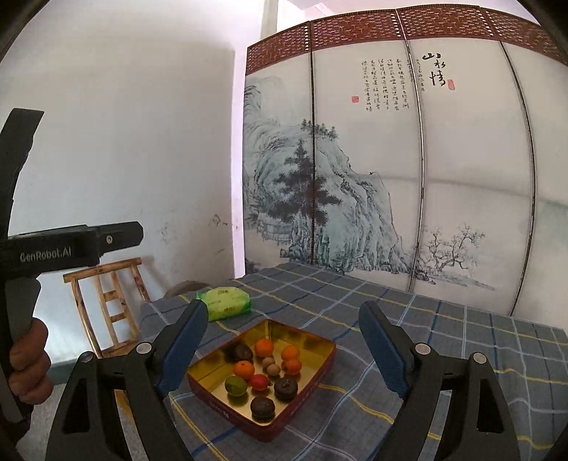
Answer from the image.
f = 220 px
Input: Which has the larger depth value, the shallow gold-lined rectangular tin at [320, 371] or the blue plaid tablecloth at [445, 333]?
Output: blue plaid tablecloth
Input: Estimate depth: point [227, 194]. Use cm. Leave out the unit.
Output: 136.3
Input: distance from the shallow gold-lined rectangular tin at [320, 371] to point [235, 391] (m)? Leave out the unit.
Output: 0.145
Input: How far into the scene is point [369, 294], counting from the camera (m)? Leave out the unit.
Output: 0.716
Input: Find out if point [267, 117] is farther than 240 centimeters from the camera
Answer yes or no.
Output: No
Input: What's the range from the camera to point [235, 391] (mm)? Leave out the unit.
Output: 285
